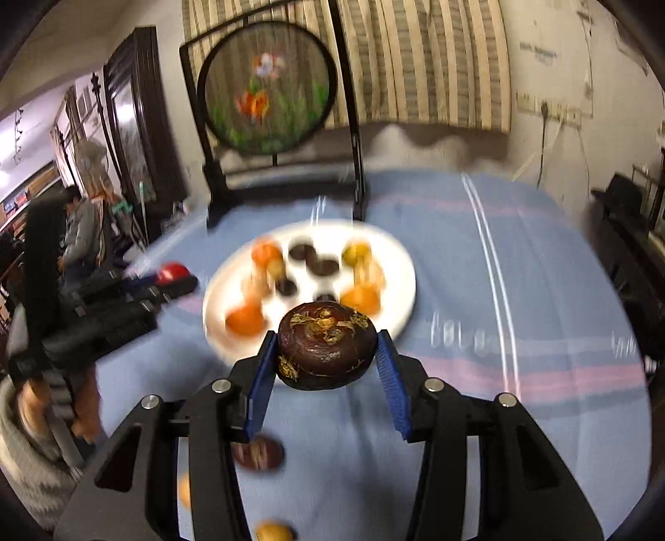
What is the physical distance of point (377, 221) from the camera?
426mm

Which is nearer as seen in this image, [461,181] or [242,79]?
[242,79]

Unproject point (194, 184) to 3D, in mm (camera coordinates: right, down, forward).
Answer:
(-891, -579, 1451)

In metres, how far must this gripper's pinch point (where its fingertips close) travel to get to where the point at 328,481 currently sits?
0.13

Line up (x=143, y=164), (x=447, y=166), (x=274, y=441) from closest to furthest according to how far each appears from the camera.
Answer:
(x=274, y=441) < (x=447, y=166) < (x=143, y=164)

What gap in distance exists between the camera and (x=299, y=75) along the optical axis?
0.35 m

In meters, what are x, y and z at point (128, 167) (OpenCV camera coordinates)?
(-1.422, -0.738, 1.277)

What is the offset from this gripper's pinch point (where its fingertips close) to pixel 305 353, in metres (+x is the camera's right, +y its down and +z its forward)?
(-0.011, -0.003, -0.028)

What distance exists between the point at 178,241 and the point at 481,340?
0.57 meters

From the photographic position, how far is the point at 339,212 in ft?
1.56

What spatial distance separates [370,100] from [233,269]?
85.1 centimetres

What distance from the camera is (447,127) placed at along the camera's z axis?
82.7cm

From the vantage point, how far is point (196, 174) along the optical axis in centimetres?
140.1

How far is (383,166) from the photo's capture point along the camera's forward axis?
103.0 cm

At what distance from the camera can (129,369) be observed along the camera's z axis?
244mm

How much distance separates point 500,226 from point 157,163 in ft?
5.51

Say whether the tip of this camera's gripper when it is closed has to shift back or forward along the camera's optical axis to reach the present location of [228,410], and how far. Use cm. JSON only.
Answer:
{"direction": "back", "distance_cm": 6.5}

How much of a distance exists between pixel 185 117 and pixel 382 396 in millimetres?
1682

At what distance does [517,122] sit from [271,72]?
940 millimetres

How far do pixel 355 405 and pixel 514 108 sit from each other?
44.32 inches

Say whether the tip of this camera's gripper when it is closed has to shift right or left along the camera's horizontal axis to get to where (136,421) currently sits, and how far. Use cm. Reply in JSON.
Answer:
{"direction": "left", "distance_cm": 5.7}

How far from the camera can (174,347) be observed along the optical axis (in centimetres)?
27.2

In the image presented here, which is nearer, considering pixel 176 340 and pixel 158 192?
pixel 176 340

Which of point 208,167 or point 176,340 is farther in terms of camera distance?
point 208,167

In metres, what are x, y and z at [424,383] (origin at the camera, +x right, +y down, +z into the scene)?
(0.031, 0.036, 0.074)

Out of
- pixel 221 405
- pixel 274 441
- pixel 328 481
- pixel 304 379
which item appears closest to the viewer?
pixel 221 405

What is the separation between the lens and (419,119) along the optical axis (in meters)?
0.78
